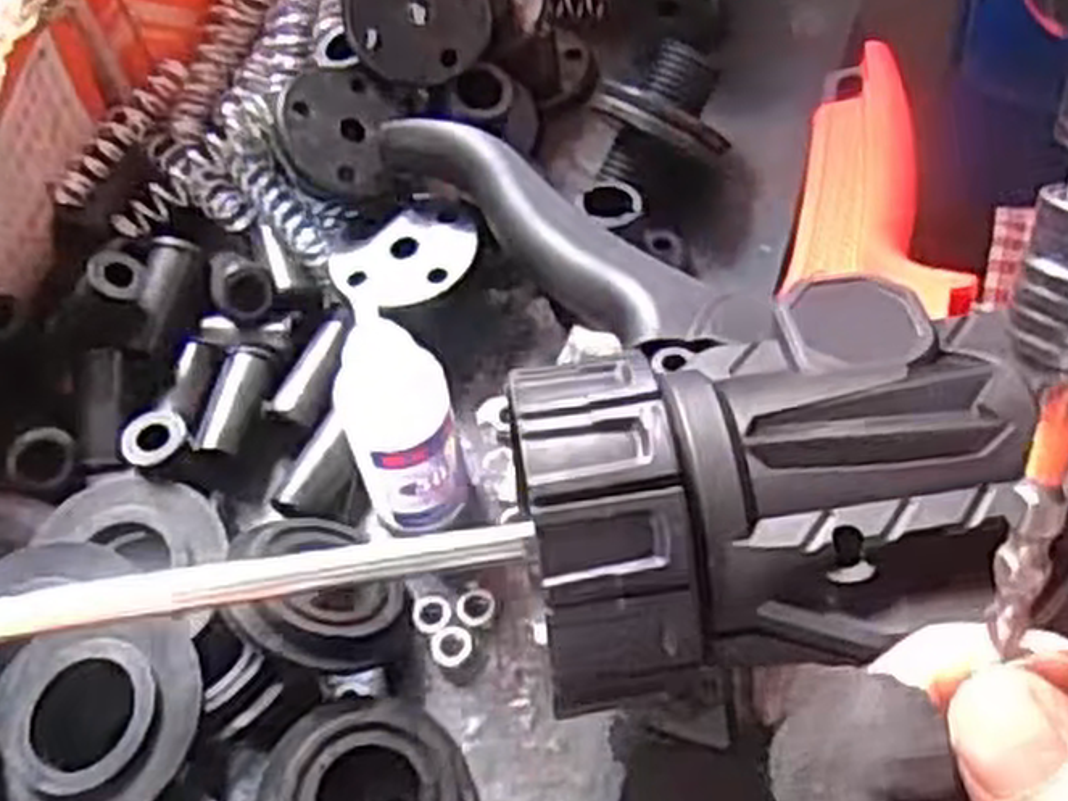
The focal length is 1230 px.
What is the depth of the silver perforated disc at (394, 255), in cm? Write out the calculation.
Edge pixels: (346, 302), (474, 224)
Actual size: about 4.2 cm
Size in the image = sqrt((474 - 346)^2 + (302 - 224)^2) = 150 px
Distance = focal length * actual size / size in the image = 1230 * 4.2 / 150 = 34.4 cm
